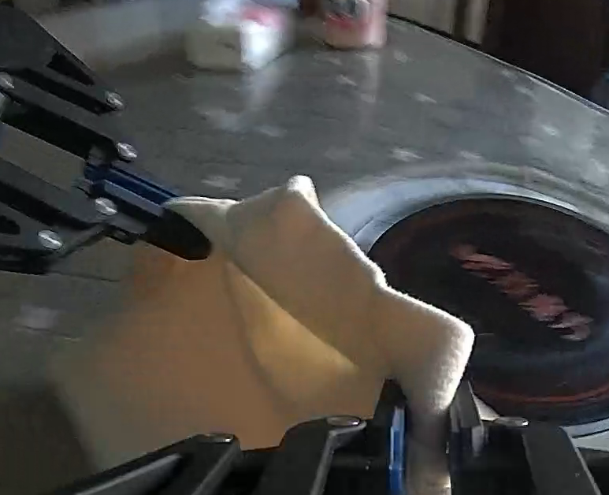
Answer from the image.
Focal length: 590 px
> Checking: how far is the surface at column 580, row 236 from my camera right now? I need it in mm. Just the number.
415
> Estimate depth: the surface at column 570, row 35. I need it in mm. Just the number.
2176
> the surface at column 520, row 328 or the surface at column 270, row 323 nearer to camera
surface at column 270, row 323
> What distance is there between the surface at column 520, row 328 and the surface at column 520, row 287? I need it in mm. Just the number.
39
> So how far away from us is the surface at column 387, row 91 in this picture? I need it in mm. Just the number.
630
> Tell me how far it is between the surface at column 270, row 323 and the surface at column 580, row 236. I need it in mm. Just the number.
323
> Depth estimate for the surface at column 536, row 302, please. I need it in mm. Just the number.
360
